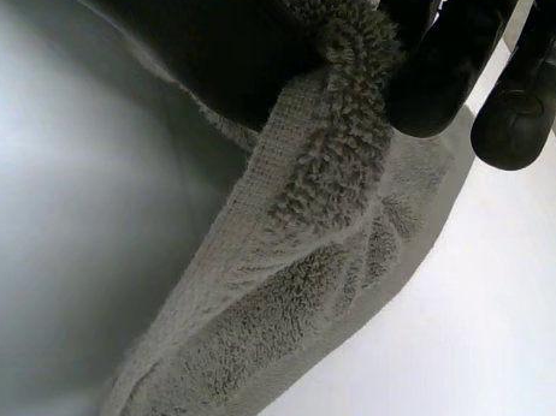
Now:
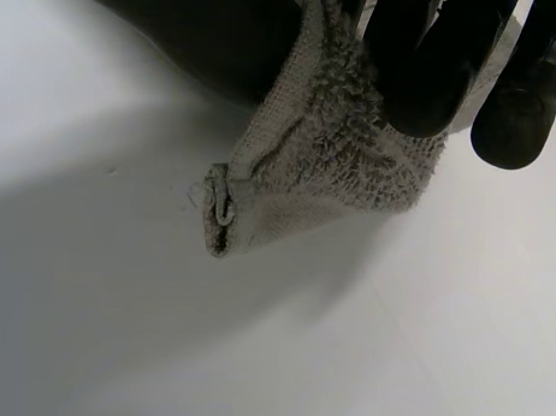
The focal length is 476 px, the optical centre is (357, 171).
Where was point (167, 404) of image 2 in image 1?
out of view
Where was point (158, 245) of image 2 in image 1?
out of view
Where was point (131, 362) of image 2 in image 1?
out of view
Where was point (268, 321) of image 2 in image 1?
out of view
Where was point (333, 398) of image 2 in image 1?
out of view
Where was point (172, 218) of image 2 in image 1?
out of view
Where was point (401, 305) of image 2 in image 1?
out of view
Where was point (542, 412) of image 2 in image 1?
out of view
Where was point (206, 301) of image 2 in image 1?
out of view
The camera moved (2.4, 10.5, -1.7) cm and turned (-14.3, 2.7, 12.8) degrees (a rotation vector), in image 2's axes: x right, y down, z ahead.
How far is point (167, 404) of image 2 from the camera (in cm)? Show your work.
Match in image 1: out of view, so can't triangulate
Depth by eye ~ 13.0 cm
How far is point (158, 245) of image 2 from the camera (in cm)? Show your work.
Match in image 1: out of view, so can't triangulate
Depth by eye ~ 14.8 cm
